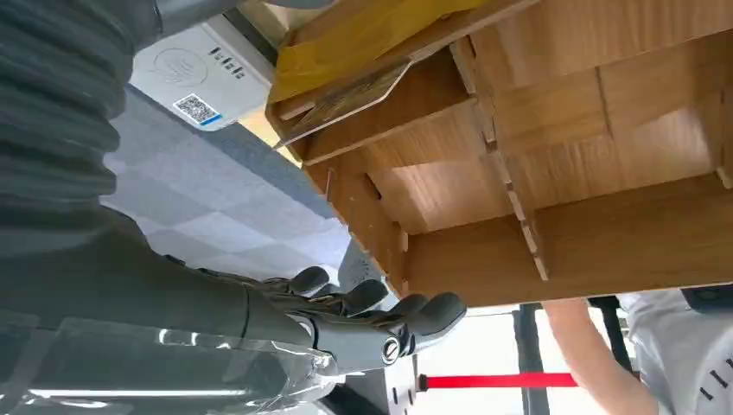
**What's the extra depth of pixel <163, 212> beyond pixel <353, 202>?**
approx. 1.9 m

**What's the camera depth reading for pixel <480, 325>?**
approx. 3.3 m

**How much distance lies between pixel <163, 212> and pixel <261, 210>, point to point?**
approx. 0.6 m

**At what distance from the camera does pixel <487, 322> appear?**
approx. 3.3 m

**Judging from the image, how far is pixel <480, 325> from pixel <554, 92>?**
approx. 3.4 m

